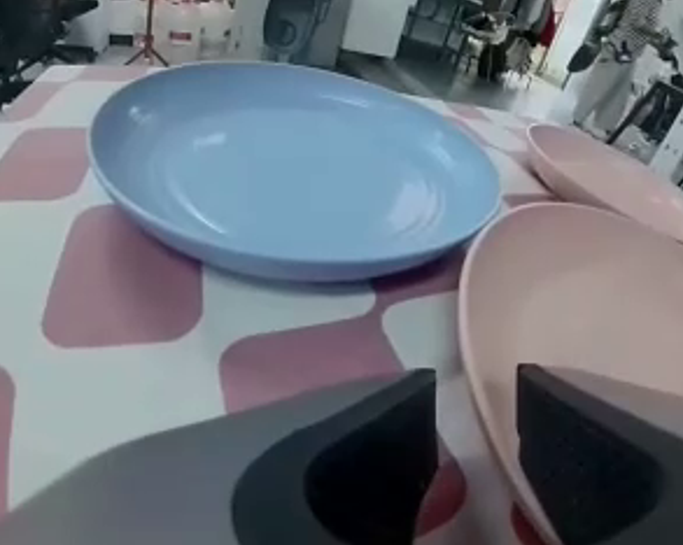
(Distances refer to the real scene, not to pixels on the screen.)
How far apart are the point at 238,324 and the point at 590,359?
167 millimetres

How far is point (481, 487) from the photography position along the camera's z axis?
0.352 ft

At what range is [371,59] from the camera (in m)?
2.929

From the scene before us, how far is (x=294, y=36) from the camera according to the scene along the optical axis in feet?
6.726

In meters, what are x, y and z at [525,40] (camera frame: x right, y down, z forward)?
(2.054, -2.811, 3.222)

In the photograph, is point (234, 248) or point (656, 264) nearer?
point (234, 248)

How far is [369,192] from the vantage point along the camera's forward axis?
0.755ft

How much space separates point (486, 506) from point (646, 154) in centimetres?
393.1

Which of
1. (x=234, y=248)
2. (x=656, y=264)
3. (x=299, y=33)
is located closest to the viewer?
(x=234, y=248)

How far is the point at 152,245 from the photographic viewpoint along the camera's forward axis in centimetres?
16.7

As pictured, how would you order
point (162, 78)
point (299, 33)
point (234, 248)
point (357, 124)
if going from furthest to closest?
point (299, 33) > point (357, 124) > point (162, 78) > point (234, 248)

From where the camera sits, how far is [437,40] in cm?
311.4

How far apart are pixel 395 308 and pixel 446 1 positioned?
3.900m

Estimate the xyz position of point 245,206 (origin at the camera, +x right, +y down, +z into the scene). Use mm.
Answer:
(-53, -35, 200)

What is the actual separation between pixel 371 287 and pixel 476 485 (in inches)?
3.71

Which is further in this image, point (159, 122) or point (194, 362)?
point (159, 122)

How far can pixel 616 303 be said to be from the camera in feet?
0.585

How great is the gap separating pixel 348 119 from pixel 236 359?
0.233m

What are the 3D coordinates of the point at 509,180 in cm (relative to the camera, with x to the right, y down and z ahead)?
(15.2, -8.4, 29.1)

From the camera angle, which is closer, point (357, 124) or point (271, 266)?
point (271, 266)

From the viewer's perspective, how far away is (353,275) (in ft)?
0.474

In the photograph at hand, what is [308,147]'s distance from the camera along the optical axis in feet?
0.844

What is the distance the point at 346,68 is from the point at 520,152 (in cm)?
283.0
